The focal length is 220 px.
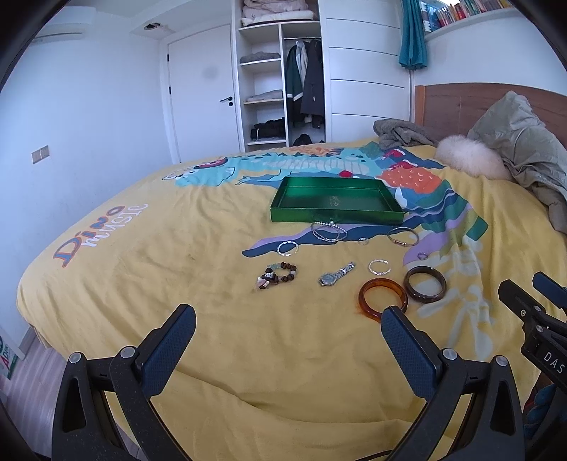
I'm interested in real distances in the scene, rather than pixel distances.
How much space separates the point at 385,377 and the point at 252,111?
2186mm

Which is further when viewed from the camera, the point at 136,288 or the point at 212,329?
the point at 136,288

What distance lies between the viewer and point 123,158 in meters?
1.59

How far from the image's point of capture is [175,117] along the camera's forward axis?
2.08m

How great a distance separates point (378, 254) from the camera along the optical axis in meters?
0.38

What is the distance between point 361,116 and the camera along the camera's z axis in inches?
58.60

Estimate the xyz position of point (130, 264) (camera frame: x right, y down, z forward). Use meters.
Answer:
(-0.332, 0.048, 0.371)

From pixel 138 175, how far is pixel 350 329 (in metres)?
2.45

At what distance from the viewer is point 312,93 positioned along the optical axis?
1.46 meters

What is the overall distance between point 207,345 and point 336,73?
1.86 metres

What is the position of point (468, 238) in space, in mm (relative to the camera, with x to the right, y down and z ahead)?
(369, -6, 335)

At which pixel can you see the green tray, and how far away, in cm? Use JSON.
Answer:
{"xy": [337, 214], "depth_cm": 45.9}

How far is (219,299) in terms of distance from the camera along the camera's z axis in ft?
1.03

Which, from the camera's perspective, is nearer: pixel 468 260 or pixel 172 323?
pixel 172 323

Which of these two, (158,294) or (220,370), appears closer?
(220,370)

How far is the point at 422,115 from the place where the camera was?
1147 mm

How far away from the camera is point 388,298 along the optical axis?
0.29m

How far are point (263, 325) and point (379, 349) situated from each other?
0.15 m
